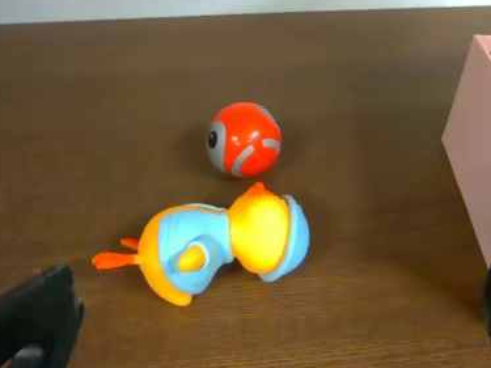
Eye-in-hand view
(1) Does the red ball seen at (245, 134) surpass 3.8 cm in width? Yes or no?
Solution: yes
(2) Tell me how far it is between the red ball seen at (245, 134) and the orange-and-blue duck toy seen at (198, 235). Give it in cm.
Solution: 9.5 cm
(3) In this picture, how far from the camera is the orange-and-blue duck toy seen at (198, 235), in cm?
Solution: 23.7 cm
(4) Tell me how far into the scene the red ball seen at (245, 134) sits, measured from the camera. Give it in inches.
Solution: 12.2 in
